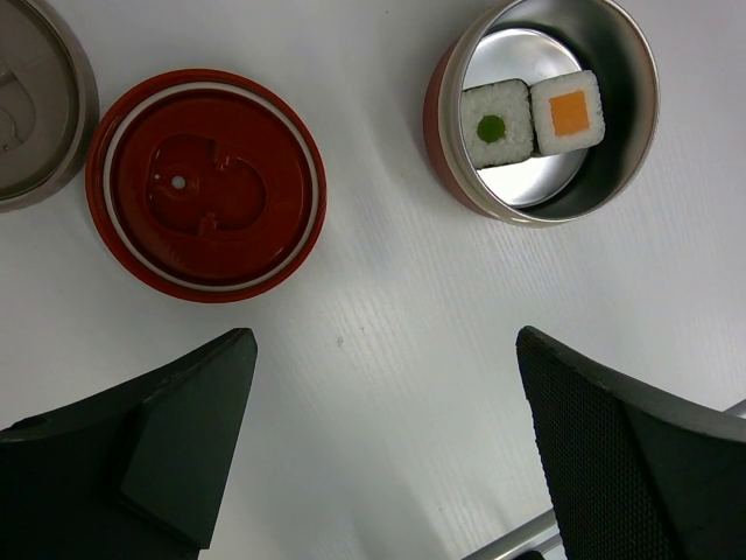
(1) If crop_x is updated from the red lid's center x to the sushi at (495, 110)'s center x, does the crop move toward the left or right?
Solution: right
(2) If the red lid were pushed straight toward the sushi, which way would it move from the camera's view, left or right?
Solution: right
